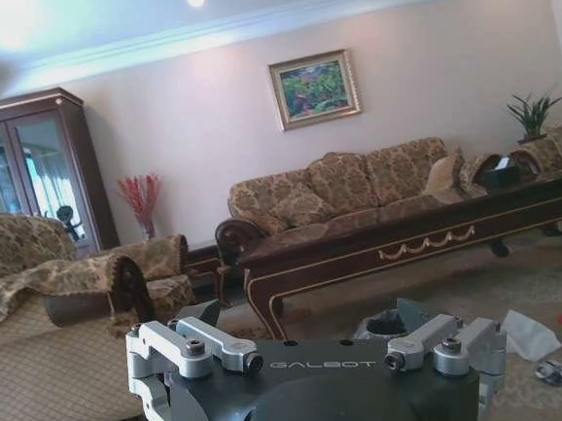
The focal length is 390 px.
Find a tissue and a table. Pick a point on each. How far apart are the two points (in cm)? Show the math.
Tissue: at (526, 333), depth ≈ 130.3 cm
Table: at (415, 237), depth ≈ 172.5 cm
Offset across the image ≈ 39.2 cm
Depth offset = 172.5 − 130.3 = 42.2 cm
Total distance = √(offset across the image² + depth offset²) = √(39.2² + 42.2²) = 57.6 cm
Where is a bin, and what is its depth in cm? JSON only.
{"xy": [385, 325], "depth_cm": 130.2}
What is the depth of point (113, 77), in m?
3.62
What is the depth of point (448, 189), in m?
2.73
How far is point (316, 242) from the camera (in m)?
1.67
